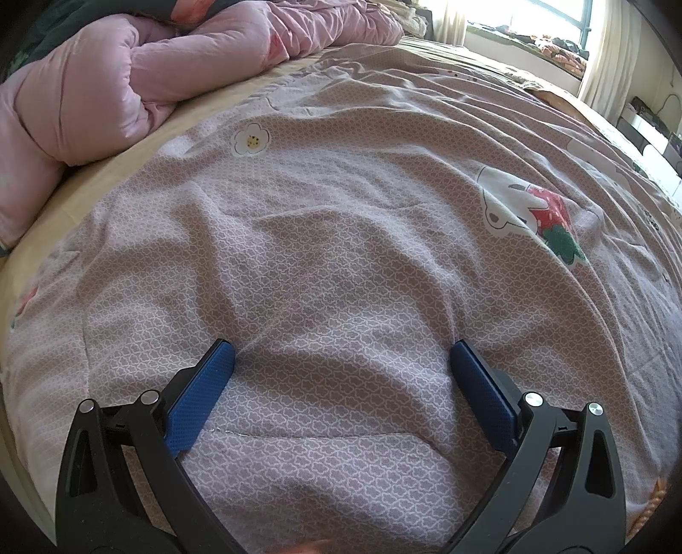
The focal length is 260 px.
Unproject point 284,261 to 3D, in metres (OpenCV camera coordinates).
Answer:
(-0.026, -0.005, 0.120)

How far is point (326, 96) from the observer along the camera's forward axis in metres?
0.229

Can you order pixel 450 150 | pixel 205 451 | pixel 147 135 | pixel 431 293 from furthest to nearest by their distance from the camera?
pixel 147 135
pixel 450 150
pixel 431 293
pixel 205 451

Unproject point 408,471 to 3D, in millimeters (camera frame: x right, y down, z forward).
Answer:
(22, 64, 65)

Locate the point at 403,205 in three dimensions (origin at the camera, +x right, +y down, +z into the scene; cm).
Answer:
(3.5, -3.8, 14.1)

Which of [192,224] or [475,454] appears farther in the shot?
[192,224]

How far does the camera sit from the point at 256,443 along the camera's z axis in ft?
0.223

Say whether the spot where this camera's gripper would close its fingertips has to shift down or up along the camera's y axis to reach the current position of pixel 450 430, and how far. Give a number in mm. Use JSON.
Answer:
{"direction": "down", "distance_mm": 20}

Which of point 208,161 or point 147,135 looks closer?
point 208,161

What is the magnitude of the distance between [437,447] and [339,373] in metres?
0.045

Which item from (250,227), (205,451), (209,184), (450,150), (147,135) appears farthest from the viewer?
(147,135)

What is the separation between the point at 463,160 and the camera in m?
0.168

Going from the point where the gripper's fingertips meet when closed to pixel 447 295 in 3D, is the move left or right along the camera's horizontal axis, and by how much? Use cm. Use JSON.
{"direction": "right", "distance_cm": 4.7}

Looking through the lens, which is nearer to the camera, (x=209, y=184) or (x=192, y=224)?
(x=192, y=224)

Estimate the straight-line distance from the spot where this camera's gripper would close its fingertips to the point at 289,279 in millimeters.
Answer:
42

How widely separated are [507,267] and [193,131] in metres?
0.284

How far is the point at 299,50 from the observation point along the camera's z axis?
16.61 inches

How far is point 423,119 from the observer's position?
188mm

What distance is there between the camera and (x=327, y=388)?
86mm

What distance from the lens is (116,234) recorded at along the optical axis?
0.122 metres

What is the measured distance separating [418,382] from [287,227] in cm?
9.5

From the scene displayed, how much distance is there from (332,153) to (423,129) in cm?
8.3

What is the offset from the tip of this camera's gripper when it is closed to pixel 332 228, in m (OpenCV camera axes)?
(-0.004, -0.057, 0.000)

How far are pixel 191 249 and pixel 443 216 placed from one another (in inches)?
5.44

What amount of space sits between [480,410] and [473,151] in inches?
7.32

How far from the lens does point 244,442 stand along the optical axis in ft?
0.224

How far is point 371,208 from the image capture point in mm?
139
